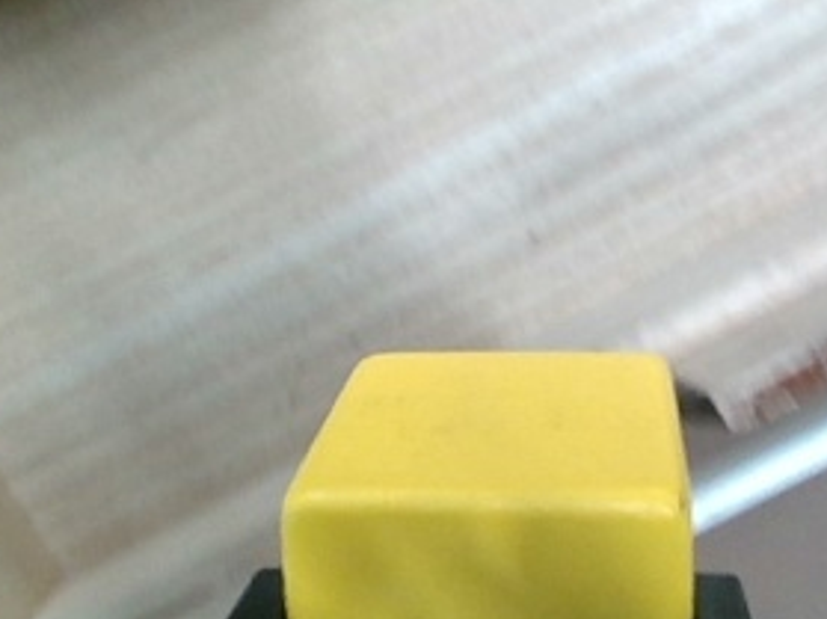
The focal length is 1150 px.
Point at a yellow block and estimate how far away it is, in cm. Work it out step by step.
Position in the image: (490, 504)
Opposite edges: (286, 595), (692, 595)
Size in the image = 692 - 286 = 406 px
Actual size ≈ 4.9 cm
Depth = focal length · actual size / size in the image = 1150 · 4.9 / 406 = 13.9 cm
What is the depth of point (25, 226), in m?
0.283
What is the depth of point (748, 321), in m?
0.259
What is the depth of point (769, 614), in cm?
44.4
